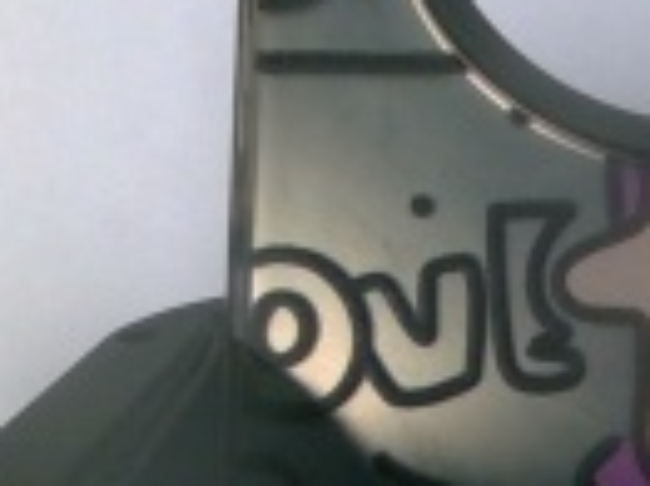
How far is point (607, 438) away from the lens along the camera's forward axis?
0.08m

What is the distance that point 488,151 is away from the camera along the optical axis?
3.25 inches

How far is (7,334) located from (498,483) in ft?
0.37

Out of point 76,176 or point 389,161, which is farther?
point 76,176

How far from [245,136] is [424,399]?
25 mm

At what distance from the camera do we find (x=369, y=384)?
8.4 centimetres

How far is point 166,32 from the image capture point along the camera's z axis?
0.20m

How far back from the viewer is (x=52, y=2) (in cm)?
20.7

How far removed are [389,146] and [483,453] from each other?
0.082 ft

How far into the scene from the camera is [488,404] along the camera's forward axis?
8.2 centimetres

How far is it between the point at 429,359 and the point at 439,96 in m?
0.02

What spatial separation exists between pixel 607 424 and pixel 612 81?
0.337 feet

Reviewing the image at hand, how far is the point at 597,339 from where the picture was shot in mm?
79

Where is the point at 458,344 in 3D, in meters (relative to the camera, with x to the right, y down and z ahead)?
(0.010, 0.008, 0.082)

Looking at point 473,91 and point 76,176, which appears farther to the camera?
point 76,176

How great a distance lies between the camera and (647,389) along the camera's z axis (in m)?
0.08

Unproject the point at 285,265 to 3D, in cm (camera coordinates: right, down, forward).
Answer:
(-0.3, 0.2, 8.6)

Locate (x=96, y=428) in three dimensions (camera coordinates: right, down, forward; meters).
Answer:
(-0.015, 0.013, 0.078)

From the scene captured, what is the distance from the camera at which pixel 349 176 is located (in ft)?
0.28
